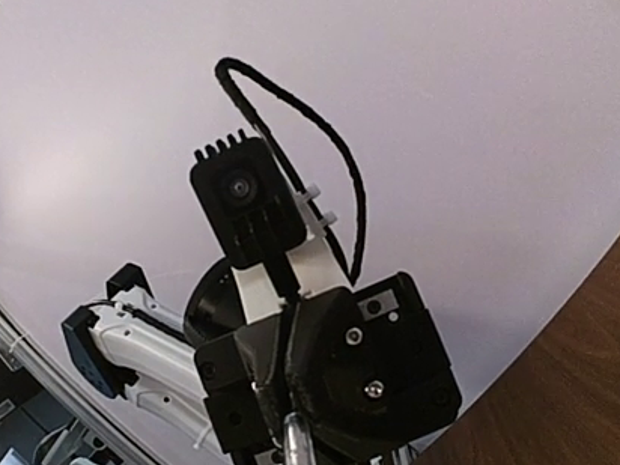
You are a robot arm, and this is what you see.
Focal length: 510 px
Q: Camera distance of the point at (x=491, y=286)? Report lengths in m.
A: around 0.655 m
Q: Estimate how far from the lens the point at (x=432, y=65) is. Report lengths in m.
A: around 0.640 m
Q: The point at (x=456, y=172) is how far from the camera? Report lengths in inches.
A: around 25.5 in
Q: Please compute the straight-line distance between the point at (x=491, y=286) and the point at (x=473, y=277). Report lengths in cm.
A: around 2.9 cm
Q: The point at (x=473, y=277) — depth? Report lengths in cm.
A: around 65.6 cm
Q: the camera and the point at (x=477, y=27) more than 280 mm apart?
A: yes
